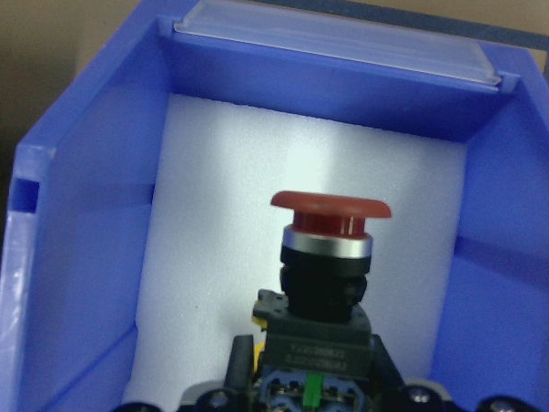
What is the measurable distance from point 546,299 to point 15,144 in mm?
306

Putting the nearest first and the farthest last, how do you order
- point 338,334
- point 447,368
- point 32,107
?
1. point 338,334
2. point 447,368
3. point 32,107

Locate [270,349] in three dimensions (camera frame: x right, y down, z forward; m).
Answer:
(-0.001, 0.045, 0.133)

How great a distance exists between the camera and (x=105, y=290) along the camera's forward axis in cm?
19.9

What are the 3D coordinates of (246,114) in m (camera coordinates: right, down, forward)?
(-0.016, -0.053, 0.245)

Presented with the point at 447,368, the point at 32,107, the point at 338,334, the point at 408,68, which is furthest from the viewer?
the point at 32,107

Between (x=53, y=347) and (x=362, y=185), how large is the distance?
0.568 ft

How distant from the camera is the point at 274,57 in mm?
206

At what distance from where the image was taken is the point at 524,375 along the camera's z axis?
0.167m

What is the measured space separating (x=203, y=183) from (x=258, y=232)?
0.043m

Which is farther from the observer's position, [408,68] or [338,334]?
[408,68]

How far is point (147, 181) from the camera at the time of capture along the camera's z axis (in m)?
0.234

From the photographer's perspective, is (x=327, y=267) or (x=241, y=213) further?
(x=241, y=213)

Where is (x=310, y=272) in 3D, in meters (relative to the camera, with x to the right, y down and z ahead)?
(0.012, 0.021, 0.137)

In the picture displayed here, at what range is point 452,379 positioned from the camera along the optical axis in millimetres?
223

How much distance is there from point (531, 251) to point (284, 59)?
0.140m

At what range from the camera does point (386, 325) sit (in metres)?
0.248

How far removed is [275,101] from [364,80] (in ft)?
0.170

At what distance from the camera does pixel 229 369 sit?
132 mm

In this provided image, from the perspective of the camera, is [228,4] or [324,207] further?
[228,4]

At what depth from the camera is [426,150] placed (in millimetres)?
244

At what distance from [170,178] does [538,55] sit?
0.242 metres

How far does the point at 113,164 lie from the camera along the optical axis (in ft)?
0.606
